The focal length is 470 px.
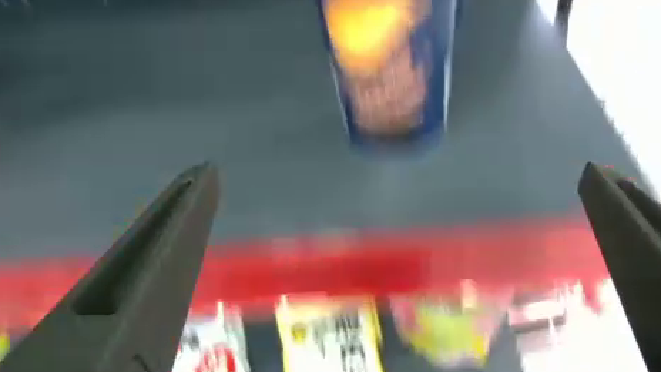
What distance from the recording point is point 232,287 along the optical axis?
0.823 feet

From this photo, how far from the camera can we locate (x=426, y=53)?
20.9 cm

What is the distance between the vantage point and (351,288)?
0.244 metres

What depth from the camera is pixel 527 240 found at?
0.725ft

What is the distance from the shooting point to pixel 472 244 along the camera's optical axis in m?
0.223

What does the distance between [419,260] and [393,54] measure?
0.099 metres

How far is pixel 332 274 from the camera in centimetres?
24.0

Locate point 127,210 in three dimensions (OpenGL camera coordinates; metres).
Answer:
(-0.111, -0.014, -0.265)

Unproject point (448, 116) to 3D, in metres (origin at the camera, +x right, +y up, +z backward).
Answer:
(0.068, 0.040, -0.269)

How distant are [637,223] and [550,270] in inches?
6.02

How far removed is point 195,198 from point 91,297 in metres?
0.034

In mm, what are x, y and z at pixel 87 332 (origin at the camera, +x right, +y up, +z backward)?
(-37, -23, -74)

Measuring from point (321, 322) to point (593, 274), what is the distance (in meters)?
0.379

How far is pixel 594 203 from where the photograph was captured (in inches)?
4.39

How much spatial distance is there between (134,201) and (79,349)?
0.211 meters

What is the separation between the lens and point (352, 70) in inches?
8.62

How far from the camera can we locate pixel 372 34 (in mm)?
199

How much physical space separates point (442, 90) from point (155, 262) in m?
0.180
